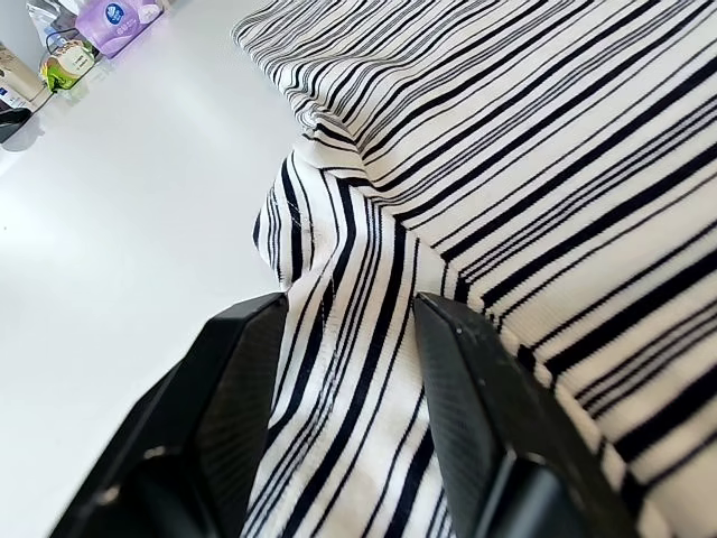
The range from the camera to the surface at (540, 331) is 88 mm.
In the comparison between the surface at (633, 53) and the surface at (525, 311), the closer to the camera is the surface at (525, 311).
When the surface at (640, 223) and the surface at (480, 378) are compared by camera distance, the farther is the surface at (640, 223).
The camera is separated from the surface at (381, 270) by 111 mm.
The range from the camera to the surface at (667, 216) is 86 mm.
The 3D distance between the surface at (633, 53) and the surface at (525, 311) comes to 100 mm.
